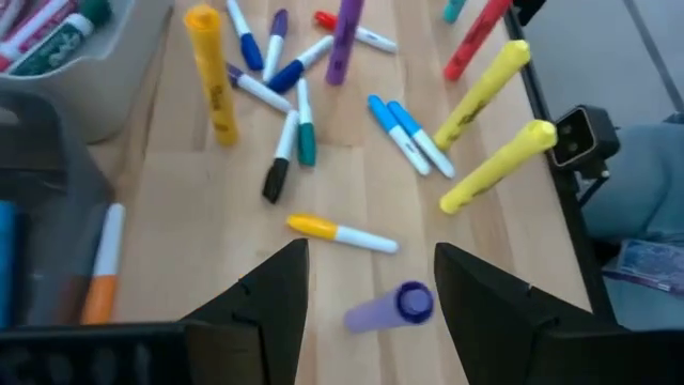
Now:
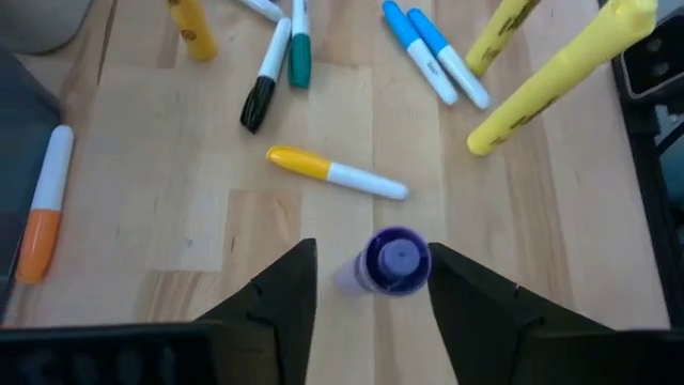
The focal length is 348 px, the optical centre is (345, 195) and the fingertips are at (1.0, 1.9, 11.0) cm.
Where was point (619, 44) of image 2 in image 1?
[536, 150]
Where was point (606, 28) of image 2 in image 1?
[526, 142]
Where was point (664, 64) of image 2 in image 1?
[574, 144]
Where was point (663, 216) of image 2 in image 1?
[588, 256]
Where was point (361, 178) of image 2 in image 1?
[362, 237]
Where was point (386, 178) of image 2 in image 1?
[381, 236]
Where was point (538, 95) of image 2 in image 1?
[490, 176]
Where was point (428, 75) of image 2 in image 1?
[406, 153]
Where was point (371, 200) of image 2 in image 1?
[369, 254]
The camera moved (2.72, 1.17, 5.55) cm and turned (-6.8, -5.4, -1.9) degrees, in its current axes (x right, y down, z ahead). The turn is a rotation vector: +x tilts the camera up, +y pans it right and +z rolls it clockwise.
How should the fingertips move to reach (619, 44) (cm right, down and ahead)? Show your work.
In image 1: (536, 150)
Lens distortion: small
Corrected for the turn = (536, 150) rotated by (6.8, 5.4, 1.9) degrees = (588, 111)
Parallax in y = 111 - 44 = 67 px
Pixels from centre = 111 - 195 = -84 px
Depth = (focal length × move down - pixels from centre × move ahead) / parallax = (348 × 1.17 - (-84) × 5.55) / 67 = (407.16 - (-466.2)) / 67 = 873.36 / 67 = 13.0 cm
Right of the camera ≈ 10.4 cm
Down from the camera ≈ -5.7 cm
From the fingertips = (right, down, depth) - fingertips = (10.4, -5.7, 13.0) - (1.0, 1.9, 11.0) = (9.4, -7.6, 2.0) cm
Is that point where the fingertips would close? no
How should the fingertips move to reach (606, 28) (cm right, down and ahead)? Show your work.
In image 1: (526, 142)
Lens distortion: small
Corrected for the turn = (526, 142) rotated by (6.8, 5.4, 1.9) degrees = (578, 102)
Parallax in y = 102 - 28 = 74 px
Pixels from centre = 102 - 195 = -93 px
Depth = (focal length × move down - pixels from centre × move ahead) / parallax = (348 × 1.17 - (-93) × 5.55) / 74 = (407.16 - (-516.15)) / 74 = 923.31 / 74 = 12.5 cm
Right of the camera ≈ 9.5 cm
Down from the camera ≈ -6.1 cm
From the fingertips = (right, down, depth) - fingertips = (9.5, -6.1, 12.5) - (1.0, 1.9, 11.0) = (8.5, -8.0, 1.5) cm
Is that point where the fingertips would close? no
